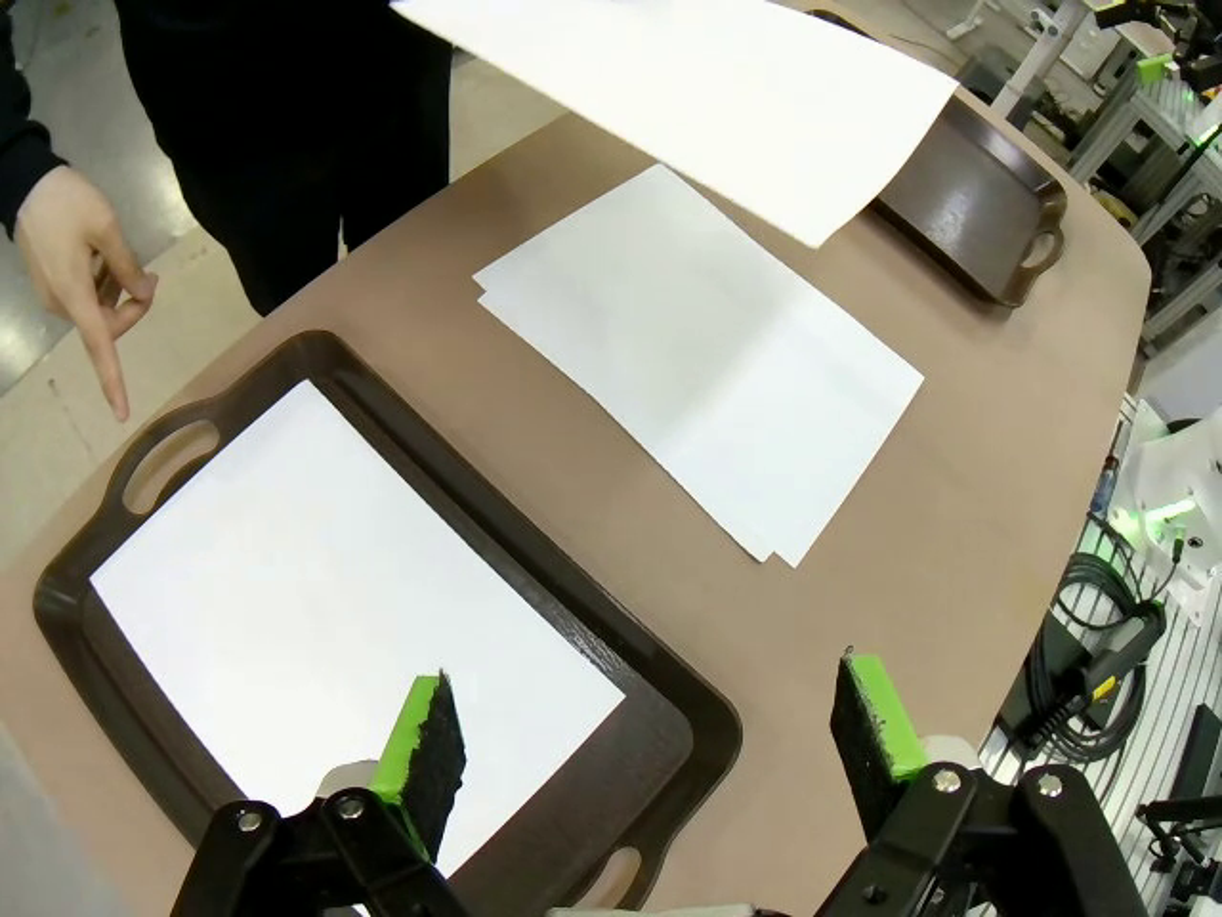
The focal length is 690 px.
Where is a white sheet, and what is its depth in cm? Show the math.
Position in the image: (745, 381)
Opposite edges: (553, 228), (855, 480)
Size in the image = √((855 - 553)² + (480 - 228)²) = 393 px
Real size ≈ 30.6 cm
Depth = focal length · real size / size in the image = 690 · 30.6 / 393 = 53.7 cm
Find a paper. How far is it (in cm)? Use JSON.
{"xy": [287, 597], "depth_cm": 39.1}
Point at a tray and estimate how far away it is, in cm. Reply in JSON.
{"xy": [638, 778], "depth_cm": 39.2}
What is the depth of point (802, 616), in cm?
45.0
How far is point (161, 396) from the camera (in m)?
1.24
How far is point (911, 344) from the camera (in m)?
0.55
